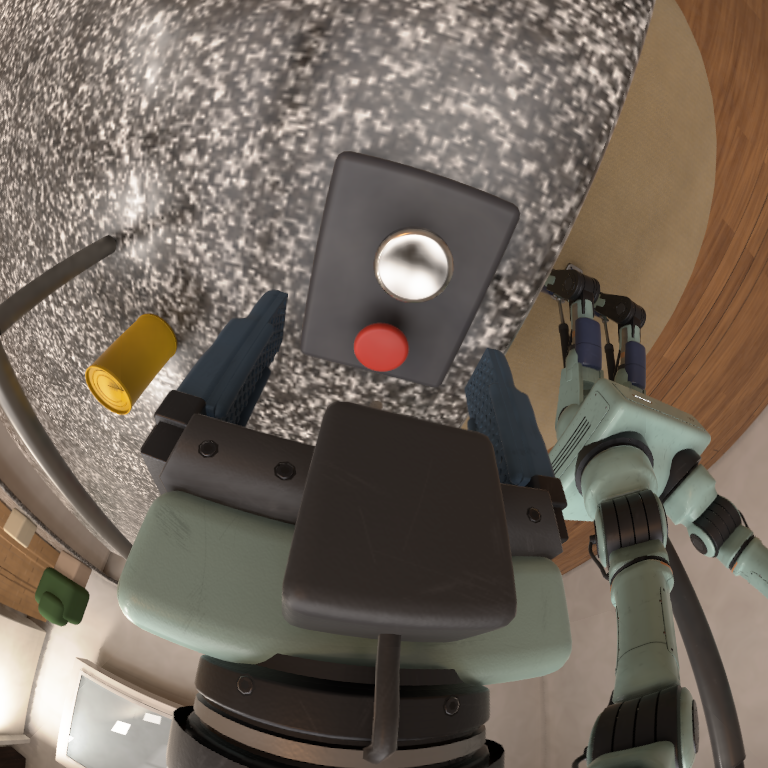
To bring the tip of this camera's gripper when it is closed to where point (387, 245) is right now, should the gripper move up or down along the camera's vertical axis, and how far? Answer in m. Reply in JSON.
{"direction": "up", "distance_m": 0.053}

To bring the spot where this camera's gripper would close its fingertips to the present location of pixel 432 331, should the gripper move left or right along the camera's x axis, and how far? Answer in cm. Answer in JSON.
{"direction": "right", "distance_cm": 3.8}

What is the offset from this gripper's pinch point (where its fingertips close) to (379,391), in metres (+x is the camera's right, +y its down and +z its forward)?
(-0.004, 0.027, 0.168)

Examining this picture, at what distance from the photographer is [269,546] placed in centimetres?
5.3

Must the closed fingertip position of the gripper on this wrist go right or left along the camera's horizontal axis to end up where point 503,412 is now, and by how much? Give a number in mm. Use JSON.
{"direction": "right", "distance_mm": 45}

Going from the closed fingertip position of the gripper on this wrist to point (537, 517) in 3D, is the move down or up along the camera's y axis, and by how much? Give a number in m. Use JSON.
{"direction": "down", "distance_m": 0.053}

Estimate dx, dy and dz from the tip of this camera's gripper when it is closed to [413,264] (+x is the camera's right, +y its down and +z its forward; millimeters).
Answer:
(16, -44, 13)

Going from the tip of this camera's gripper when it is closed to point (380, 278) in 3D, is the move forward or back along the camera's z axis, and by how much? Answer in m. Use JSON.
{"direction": "forward", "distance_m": 0.020}

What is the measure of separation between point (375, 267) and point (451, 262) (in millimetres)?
41

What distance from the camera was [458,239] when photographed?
0.207 metres

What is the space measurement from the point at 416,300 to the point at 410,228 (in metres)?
0.041

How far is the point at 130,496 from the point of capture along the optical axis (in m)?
0.582

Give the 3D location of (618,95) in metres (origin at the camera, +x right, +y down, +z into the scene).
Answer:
(0.168, -0.207, 0.133)

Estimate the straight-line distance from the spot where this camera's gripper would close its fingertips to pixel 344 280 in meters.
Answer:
0.097

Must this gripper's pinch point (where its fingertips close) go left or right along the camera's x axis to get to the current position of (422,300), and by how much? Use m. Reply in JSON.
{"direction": "right", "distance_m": 0.022}

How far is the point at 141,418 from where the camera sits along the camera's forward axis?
1.275 feet

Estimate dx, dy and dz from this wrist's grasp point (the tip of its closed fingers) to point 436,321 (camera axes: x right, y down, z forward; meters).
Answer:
(0.040, -0.028, 0.092)

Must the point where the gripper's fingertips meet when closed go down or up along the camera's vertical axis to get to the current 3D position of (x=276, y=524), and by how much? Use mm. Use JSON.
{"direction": "down", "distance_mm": 46}

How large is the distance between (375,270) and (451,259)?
4.1 centimetres

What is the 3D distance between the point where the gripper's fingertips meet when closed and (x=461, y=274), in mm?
104
